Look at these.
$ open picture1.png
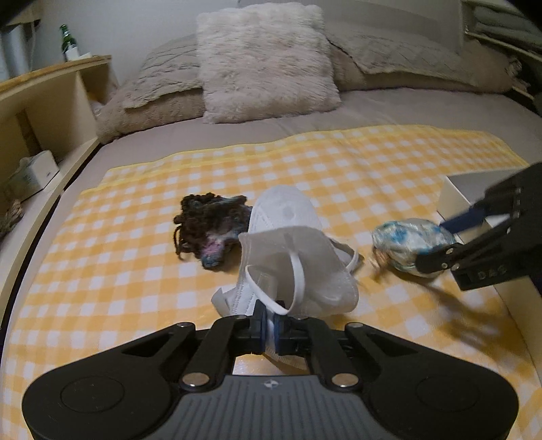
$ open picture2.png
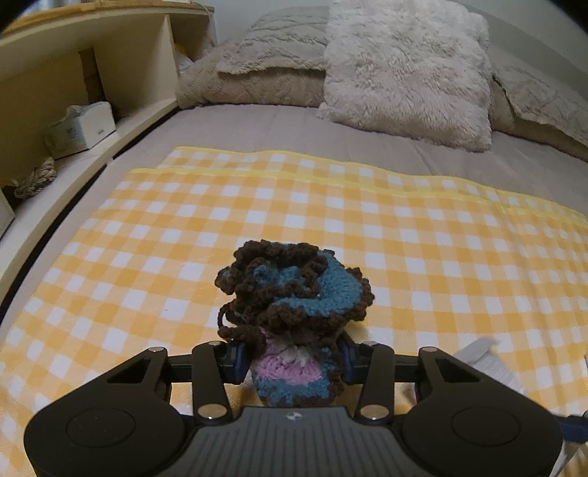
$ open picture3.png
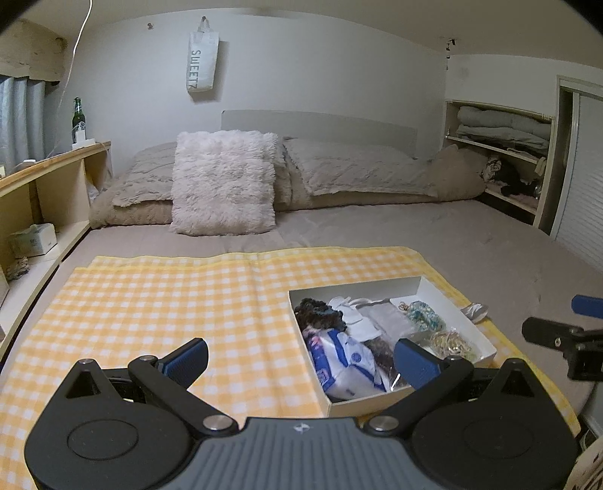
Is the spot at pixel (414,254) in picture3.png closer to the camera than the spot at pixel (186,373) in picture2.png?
No.

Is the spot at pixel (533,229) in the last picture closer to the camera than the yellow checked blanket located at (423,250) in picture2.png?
No.

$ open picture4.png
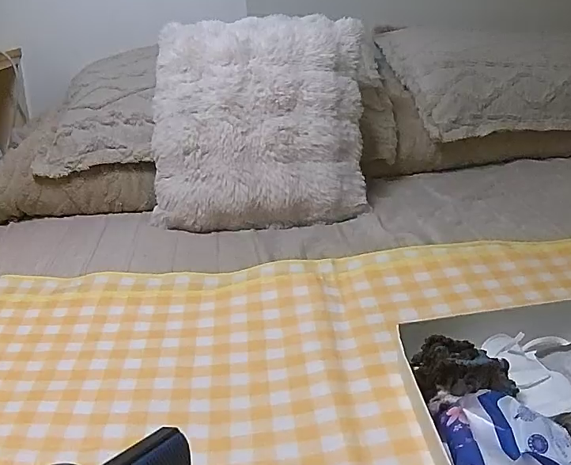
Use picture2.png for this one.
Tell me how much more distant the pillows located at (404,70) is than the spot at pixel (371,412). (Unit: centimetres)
30.1 cm.

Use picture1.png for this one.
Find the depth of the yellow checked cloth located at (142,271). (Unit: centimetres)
25.1 cm.

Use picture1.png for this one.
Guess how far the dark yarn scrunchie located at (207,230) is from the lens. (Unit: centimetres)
24.3 cm.

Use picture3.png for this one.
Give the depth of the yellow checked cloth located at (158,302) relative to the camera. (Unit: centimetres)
55.1 cm.

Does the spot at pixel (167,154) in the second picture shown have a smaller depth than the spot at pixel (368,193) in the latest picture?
Yes.

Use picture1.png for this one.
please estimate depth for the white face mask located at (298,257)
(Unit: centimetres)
12.6 cm.

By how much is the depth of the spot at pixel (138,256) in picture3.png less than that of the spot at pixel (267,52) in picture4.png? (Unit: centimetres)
24.3 cm.

